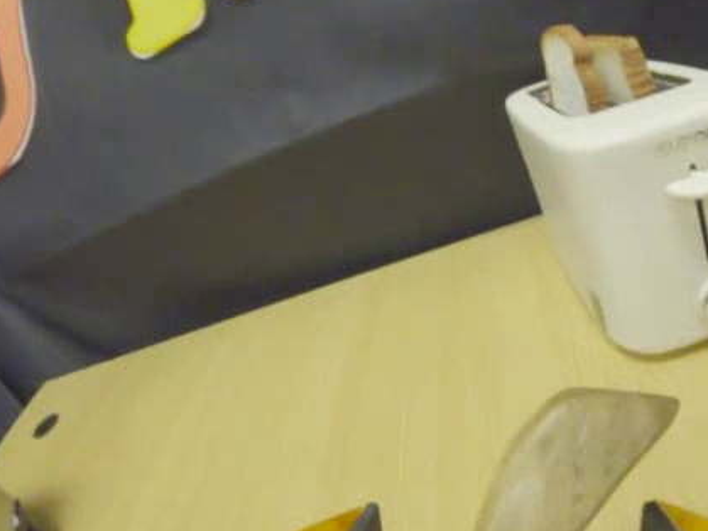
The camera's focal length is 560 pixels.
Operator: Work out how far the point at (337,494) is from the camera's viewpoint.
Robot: 324 millimetres
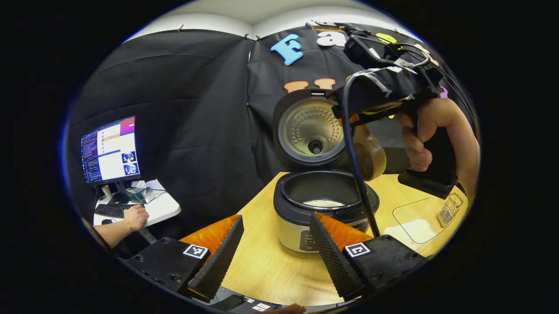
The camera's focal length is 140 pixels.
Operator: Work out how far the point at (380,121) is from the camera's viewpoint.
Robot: 558 millimetres
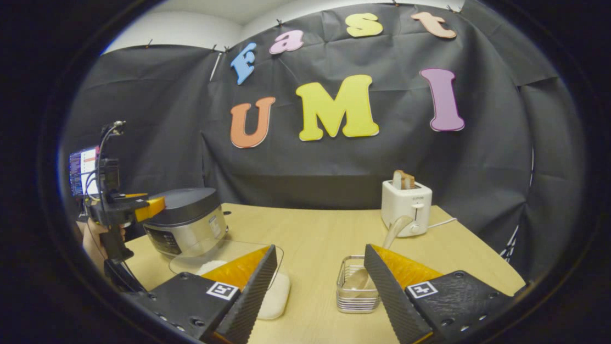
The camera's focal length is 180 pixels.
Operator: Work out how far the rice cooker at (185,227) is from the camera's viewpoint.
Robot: 341 millimetres
